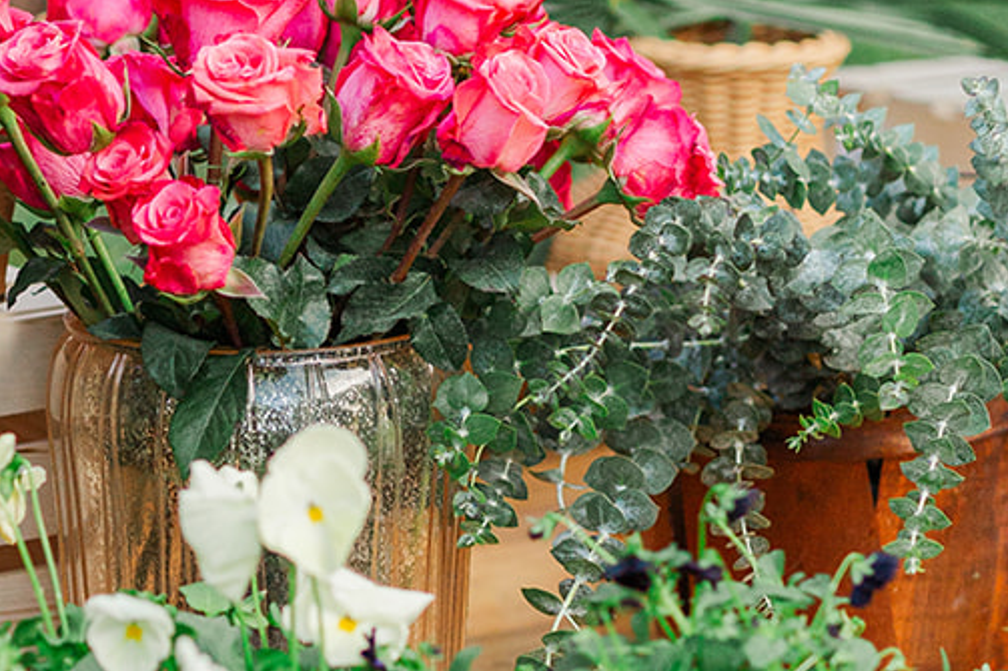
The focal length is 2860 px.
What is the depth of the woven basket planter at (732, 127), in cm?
185.8
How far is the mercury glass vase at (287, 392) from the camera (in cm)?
147.1
